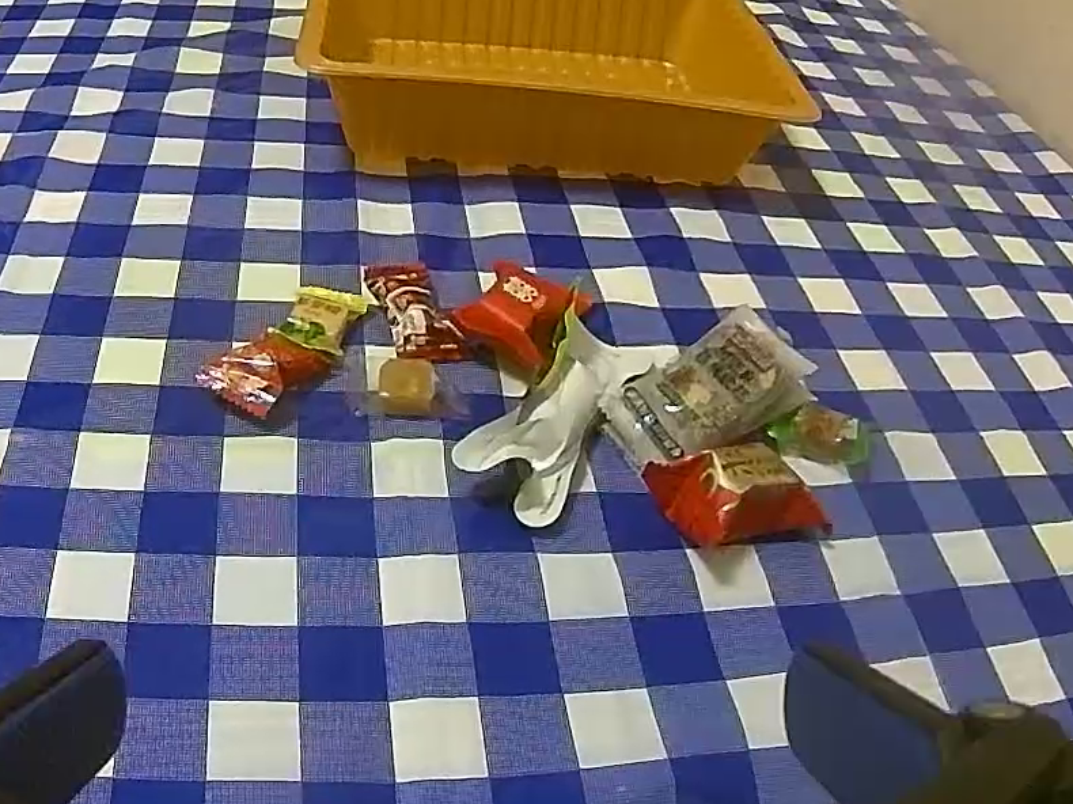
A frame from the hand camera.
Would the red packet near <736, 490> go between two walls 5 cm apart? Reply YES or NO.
YES
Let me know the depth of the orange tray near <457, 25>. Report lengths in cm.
About 64 cm from the camera.
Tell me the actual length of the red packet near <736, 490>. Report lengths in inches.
Best guess, 2 in.
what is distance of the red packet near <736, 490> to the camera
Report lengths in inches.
Close to 13 in.
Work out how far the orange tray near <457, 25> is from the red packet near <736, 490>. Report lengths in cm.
approx 42 cm
